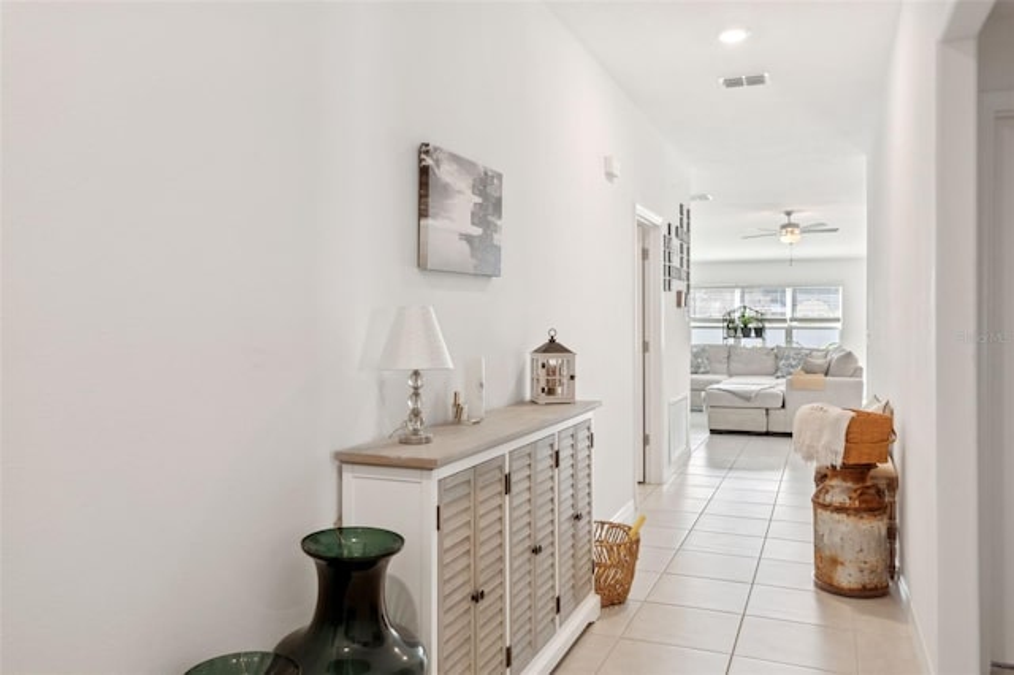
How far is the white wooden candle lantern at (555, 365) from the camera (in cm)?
325.0
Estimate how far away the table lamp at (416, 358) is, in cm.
211.1
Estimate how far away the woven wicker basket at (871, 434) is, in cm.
344.7
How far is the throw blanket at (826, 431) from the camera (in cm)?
352.7
